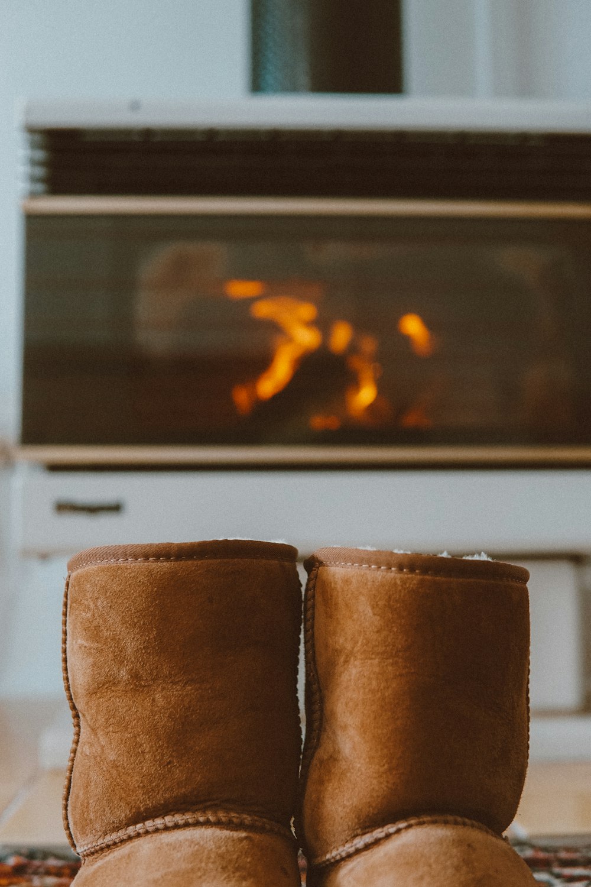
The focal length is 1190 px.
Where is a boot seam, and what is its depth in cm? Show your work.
Pixel: (74, 716)
Edge pixels: (69, 573), (74, 850)
Size in the image = sqrt((74 - 69)^2 + (850 - 573)^2) = 277 px
True size: about 17.3 cm
Distance = focal length * true size / size in the image = 1190 * 17.3 / 277 = 74.3 cm
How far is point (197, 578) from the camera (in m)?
0.720
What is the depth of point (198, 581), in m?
0.720
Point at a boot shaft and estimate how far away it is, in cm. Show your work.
Pixel: (410, 695)
Edge pixels: (389, 825), (434, 559)
Size in the image = sqrt((434 - 389)^2 + (825 - 559)^2) = 270 px
True size: about 16.2 cm
Distance = focal length * true size / size in the image = 1190 * 16.2 / 270 = 71.4 cm
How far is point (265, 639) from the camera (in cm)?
73.1
